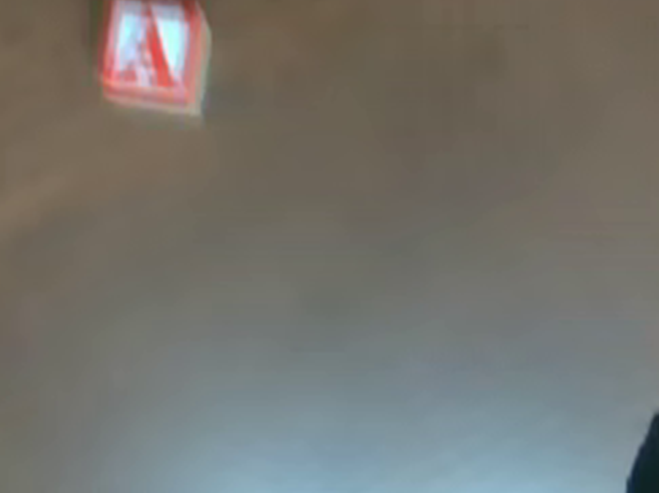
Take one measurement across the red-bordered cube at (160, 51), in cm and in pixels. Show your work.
True size ≈ 3.3 cm
Endpoints: (104, 46), (207, 57)
Size in pixels = √((207 - 104)² + (57 - 46)²) = 104 px
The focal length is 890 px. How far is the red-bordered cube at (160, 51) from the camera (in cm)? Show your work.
Depth = focal length · true size / size in pixels = 890 · 3.3 / 104 = 28.2 cm
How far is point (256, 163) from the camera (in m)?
0.307
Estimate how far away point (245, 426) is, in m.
0.303
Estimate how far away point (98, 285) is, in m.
0.309
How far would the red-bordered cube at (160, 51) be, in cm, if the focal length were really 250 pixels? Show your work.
Depth = focal length · true size / size in pixels = 250 · 3.3 / 104 = 7.9 cm
